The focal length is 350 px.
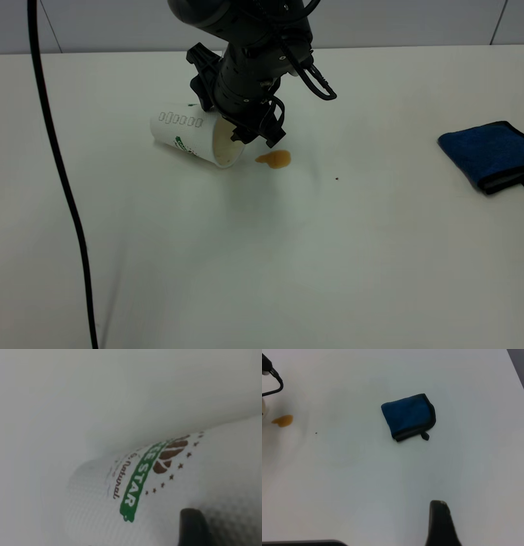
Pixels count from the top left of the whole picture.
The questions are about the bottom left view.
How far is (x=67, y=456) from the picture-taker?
280 mm

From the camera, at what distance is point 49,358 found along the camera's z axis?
26.9 cm

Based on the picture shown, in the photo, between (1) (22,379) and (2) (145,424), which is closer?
(2) (145,424)

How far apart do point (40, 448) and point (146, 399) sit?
0.11 m

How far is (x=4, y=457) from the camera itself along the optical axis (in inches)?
12.60

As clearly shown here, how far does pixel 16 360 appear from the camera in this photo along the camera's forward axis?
0.947 ft

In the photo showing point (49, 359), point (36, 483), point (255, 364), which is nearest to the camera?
point (255, 364)

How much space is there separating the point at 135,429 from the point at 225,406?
0.07 meters

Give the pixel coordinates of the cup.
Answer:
(184, 484)

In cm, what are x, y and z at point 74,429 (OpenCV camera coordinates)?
(-4.3, -1.4, 27.0)

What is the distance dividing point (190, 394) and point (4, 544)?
242 mm

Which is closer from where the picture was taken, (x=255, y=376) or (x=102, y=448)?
(x=255, y=376)

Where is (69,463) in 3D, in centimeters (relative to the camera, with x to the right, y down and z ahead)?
(-4.9, 1.3, 28.0)

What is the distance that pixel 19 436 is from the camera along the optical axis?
304 mm

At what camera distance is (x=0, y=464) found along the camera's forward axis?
324 millimetres

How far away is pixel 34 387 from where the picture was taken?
0.28 meters

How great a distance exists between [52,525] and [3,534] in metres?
0.07

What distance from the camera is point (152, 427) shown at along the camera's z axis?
0.763ft
